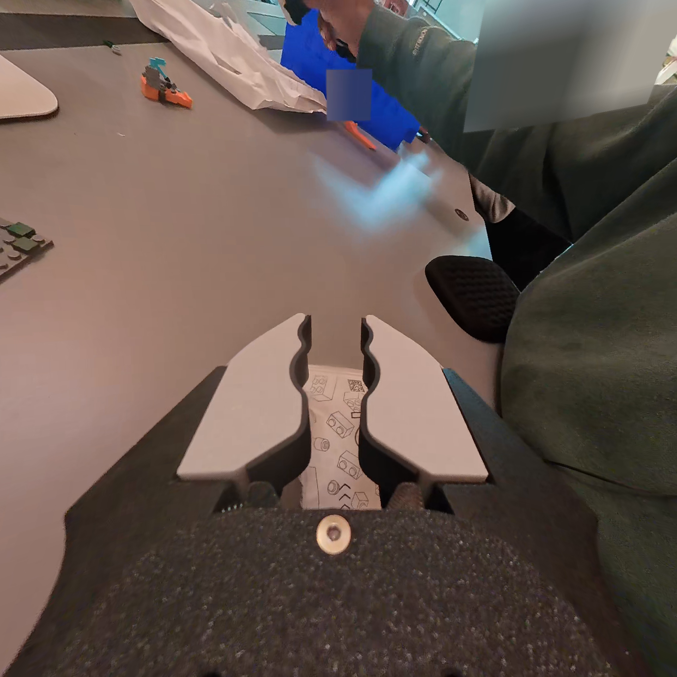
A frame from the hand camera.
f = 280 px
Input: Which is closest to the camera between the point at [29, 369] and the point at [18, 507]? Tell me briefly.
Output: Looks like the point at [18, 507].
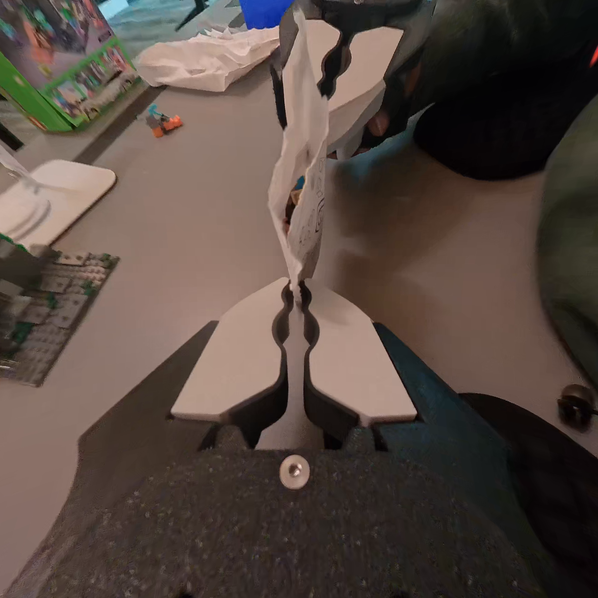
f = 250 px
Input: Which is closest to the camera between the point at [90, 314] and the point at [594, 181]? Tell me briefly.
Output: Looks like the point at [594, 181].
